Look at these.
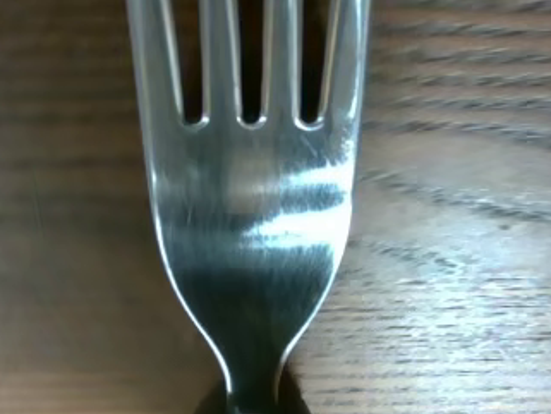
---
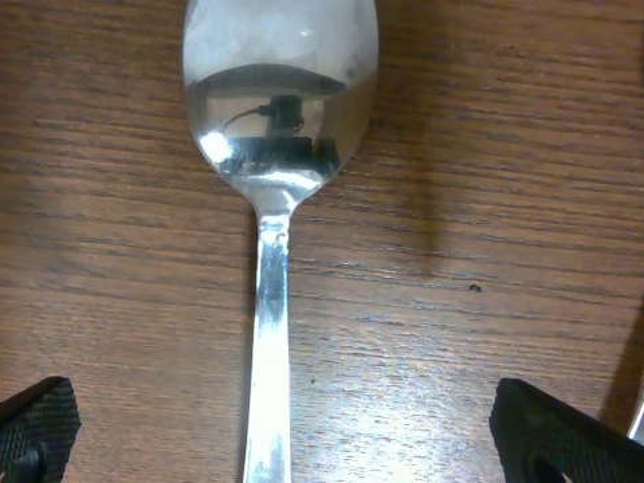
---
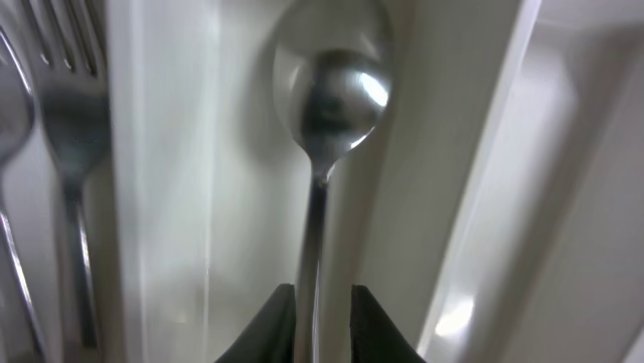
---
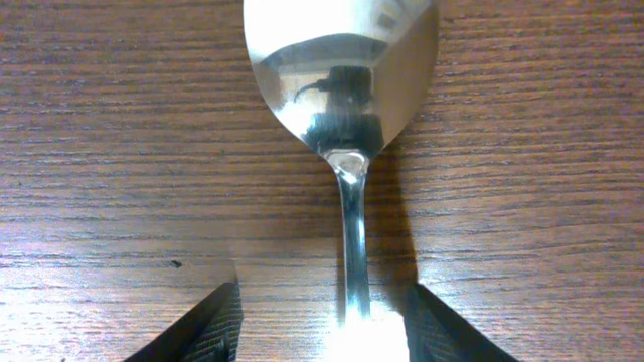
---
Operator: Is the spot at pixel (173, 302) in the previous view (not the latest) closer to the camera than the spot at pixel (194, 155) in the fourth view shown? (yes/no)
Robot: no
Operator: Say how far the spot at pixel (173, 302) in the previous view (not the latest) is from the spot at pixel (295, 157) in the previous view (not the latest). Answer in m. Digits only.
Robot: 0.090
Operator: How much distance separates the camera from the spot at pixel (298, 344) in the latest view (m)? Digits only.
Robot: 0.102
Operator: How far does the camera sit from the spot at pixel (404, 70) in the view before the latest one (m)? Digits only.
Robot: 0.121
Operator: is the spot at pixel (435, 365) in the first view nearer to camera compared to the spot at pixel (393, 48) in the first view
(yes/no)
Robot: no
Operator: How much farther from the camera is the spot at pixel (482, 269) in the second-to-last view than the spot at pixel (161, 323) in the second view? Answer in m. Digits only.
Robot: 0.056
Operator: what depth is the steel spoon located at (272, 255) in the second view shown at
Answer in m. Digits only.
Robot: 0.112
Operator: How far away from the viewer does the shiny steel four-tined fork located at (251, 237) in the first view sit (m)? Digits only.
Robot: 0.075
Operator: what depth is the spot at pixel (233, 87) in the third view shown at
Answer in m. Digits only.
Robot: 0.127
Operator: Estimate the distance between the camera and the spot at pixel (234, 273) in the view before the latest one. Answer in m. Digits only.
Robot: 0.156
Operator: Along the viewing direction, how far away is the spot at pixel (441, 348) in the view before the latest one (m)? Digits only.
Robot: 0.192
